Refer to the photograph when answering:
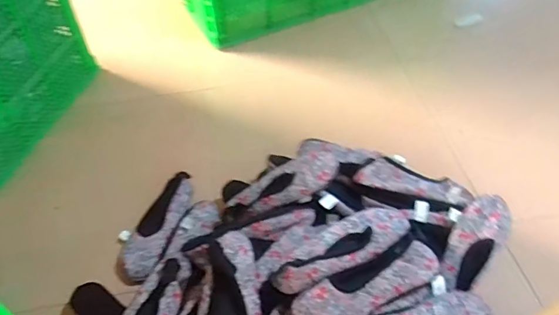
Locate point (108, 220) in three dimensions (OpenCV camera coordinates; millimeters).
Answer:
(-476, 176, 1303)

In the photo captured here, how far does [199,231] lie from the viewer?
0.952m

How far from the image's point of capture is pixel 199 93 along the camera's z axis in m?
1.371

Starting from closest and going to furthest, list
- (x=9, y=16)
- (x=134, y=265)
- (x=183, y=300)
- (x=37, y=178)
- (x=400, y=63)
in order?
(x=183, y=300) < (x=134, y=265) < (x=9, y=16) < (x=37, y=178) < (x=400, y=63)

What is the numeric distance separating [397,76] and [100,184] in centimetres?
95.9

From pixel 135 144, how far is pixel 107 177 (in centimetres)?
12.0

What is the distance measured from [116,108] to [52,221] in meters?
0.351

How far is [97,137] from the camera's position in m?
1.316

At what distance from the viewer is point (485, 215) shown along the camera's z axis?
86.2 centimetres

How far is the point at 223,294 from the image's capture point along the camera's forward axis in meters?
0.769

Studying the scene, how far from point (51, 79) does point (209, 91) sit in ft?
1.390

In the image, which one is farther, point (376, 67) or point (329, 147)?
point (376, 67)

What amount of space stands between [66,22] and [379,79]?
944mm

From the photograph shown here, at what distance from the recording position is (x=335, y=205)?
91.8 cm

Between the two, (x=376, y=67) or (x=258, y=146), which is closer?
(x=258, y=146)

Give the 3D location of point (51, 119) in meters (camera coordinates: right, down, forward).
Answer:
(-0.625, -0.104, 1.279)

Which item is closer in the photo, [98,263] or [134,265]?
[134,265]

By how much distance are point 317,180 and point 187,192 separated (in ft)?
1.101

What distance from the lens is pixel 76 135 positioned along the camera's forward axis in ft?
4.272

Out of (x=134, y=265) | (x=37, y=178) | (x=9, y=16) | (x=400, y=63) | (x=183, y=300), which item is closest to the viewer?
(x=183, y=300)

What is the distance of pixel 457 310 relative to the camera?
0.782 meters

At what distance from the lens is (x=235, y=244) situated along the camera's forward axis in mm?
806

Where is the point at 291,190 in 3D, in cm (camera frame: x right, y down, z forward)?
(2.3, 6.5, 90.9)
